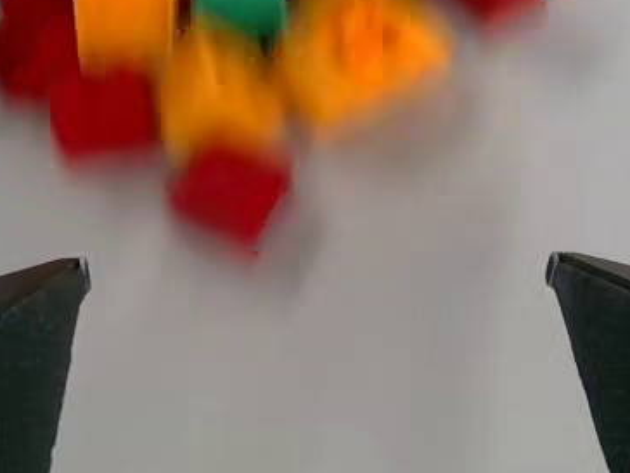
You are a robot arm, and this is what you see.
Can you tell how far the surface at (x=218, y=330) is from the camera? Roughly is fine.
About 19 cm from the camera.
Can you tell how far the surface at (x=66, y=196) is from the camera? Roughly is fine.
About 21 cm from the camera.
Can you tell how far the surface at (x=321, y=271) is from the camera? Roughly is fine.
About 21 cm from the camera.
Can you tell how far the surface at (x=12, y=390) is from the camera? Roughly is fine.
About 7 cm from the camera.
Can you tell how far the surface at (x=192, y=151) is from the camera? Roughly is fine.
About 21 cm from the camera.
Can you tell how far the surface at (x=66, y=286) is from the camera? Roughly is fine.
About 9 cm from the camera.
